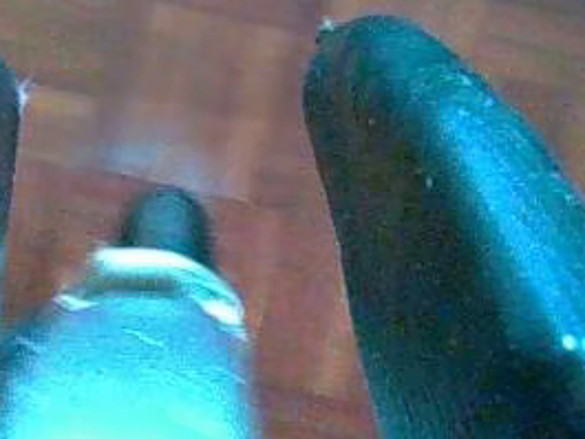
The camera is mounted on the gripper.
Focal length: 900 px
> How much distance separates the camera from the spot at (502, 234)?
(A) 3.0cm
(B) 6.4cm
B
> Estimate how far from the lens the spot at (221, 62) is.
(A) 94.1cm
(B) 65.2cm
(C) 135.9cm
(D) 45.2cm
B
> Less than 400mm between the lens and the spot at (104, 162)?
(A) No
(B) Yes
A
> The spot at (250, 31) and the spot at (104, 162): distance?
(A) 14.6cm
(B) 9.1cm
A
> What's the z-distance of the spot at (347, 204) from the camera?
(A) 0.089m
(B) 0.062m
A
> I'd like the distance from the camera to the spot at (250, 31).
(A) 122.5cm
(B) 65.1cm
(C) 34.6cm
B
